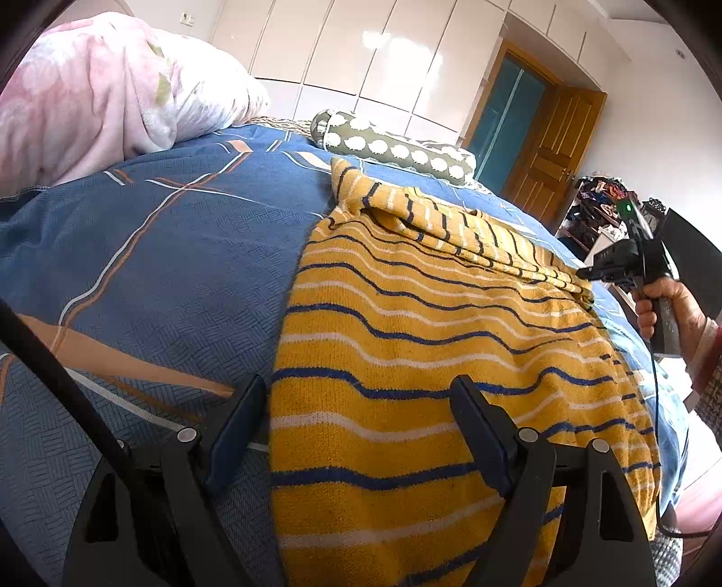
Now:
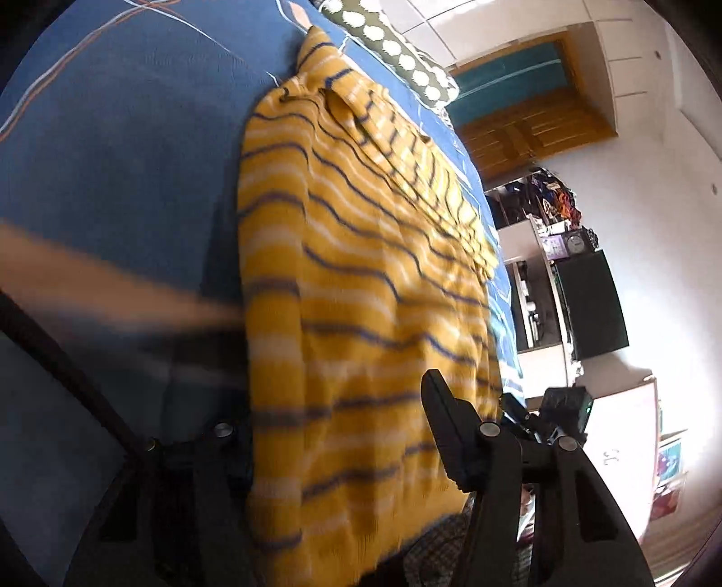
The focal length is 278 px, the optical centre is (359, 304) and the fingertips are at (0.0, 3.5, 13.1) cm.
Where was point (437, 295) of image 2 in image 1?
[548, 335]
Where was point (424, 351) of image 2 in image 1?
[555, 385]
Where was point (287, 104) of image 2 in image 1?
[335, 230]
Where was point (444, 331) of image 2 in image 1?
[568, 361]
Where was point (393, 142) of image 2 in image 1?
[446, 225]
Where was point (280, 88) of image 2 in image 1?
[325, 219]
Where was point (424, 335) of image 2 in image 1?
[549, 371]
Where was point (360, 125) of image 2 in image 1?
[410, 224]
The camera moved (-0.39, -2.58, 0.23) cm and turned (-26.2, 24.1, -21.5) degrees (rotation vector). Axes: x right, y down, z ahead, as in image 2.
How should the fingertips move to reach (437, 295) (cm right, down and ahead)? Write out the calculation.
Match in image 1: (548, 335)
Lens distortion: too large to triangulate
Depth ≈ 23.1 cm
Right of the camera = (x − centre x) × depth ÷ focal length = (437 − 359) × 23.1 ÷ 278 = 6.5 cm
Down from the camera = (y − centre y) × depth ÷ focal length = (295 − 304) × 23.1 ÷ 278 = -0.7 cm
Offset = (right, down, depth) − fingertips = (6.5, -0.7, 23.1) − (0.0, 3.5, 13.1) = (6.5, -4.2, 10.0) cm
Would closing now pinch that exact spot? no
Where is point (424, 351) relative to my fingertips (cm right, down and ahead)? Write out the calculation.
Match in image 1: (555, 385)
Lens distortion: too large to triangulate
Depth ≈ 17.1 cm
Right of the camera = (x − centre x) × depth ÷ focal length = (424 − 359) × 17.1 ÷ 278 = 4.0 cm
Down from the camera = (y − centre y) × depth ÷ focal length = (351 − 304) × 17.1 ÷ 278 = 2.9 cm
Offset = (right, down, depth) − fingertips = (4.0, 2.9, 17.1) − (0.0, 3.5, 13.1) = (4.0, -0.6, 4.0) cm
Would closing now pinch that exact spot? no
